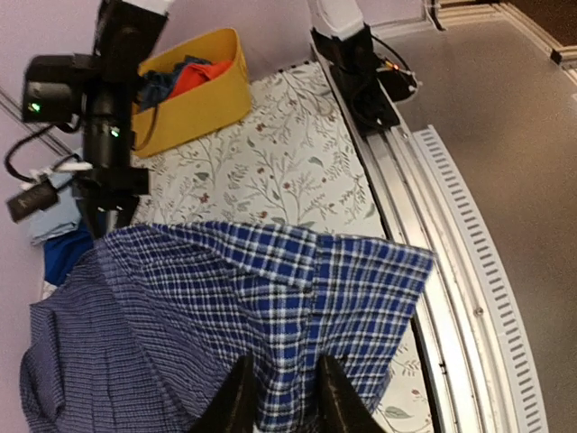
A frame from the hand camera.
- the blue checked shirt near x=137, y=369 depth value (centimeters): 38
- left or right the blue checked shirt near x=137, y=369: left
